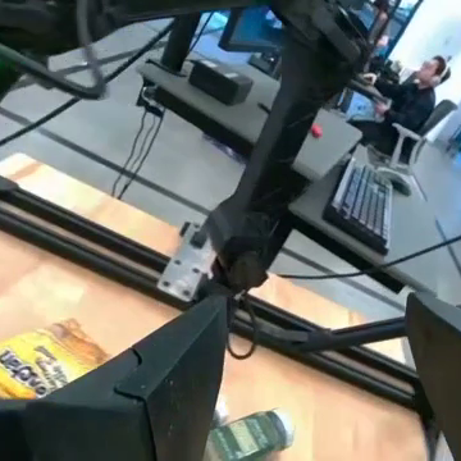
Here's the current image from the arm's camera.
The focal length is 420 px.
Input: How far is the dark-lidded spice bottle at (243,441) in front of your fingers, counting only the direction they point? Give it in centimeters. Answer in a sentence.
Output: Looking down the gripper's axis, the fingertips are behind the dark-lidded spice bottle at (243,441) by 22.1 cm.
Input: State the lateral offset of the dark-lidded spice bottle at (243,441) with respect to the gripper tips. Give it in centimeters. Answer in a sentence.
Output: The horizontal offset in the image from the tool tip to the dark-lidded spice bottle at (243,441) is 4.2 cm left.
